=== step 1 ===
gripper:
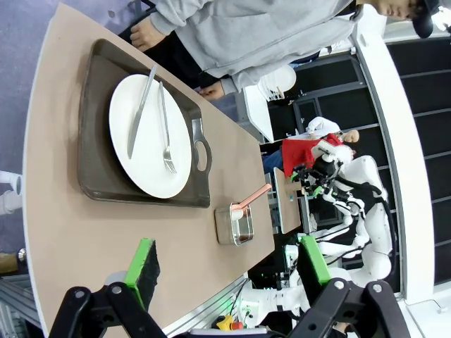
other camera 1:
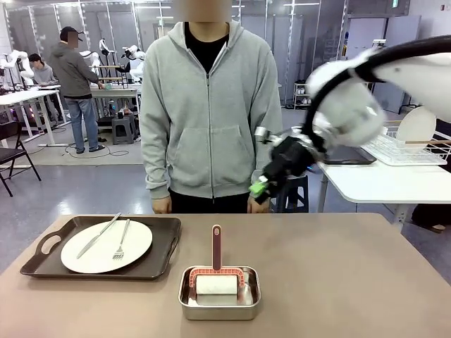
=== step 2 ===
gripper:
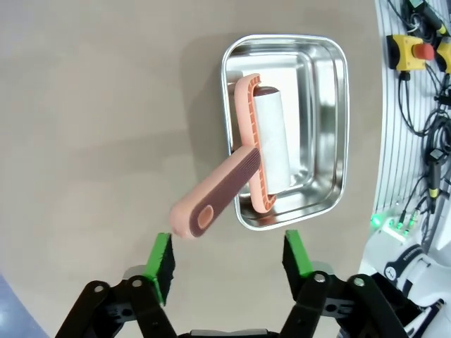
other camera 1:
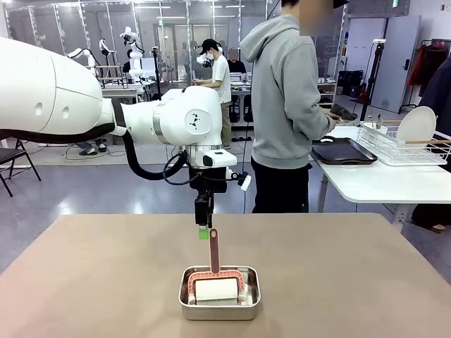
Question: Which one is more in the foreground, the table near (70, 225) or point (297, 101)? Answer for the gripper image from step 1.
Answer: The table near (70, 225).

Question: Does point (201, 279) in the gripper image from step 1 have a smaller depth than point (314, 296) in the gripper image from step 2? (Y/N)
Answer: N.

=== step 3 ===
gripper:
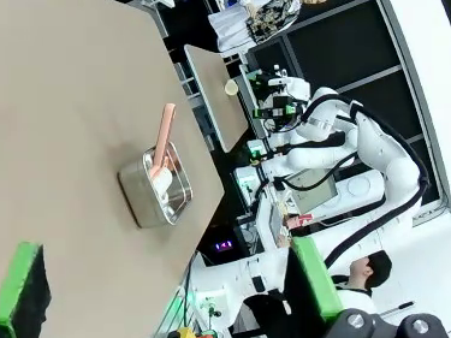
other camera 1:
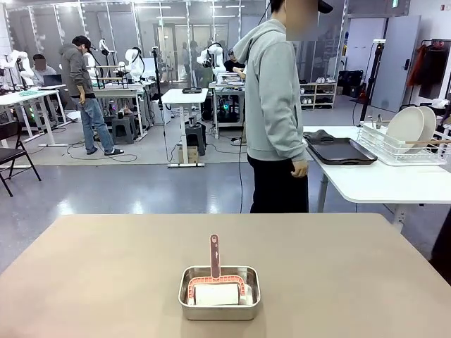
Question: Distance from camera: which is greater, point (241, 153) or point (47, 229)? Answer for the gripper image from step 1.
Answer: Point (241, 153).

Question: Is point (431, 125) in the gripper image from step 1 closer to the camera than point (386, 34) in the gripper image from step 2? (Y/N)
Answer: N.

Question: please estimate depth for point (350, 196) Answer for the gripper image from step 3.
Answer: 179.1 inches.

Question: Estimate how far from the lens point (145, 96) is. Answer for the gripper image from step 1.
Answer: 18.5 inches.

